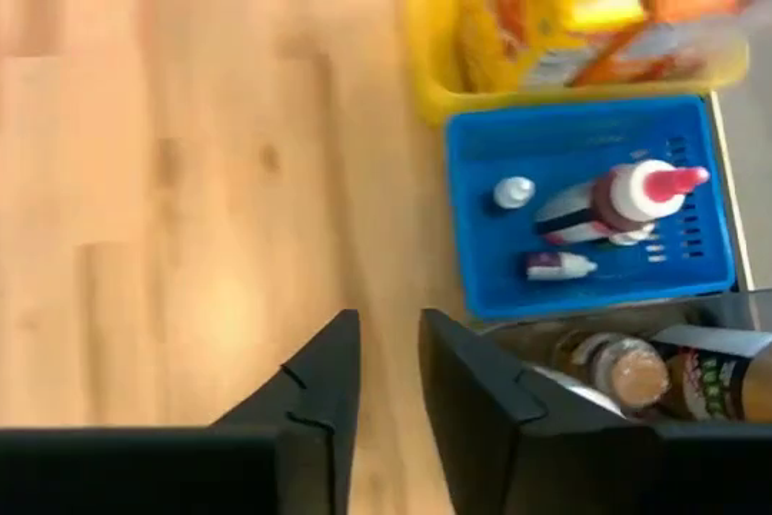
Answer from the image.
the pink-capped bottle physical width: 0.032m
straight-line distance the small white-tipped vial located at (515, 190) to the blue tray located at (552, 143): 0.056m
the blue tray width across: 0.153m
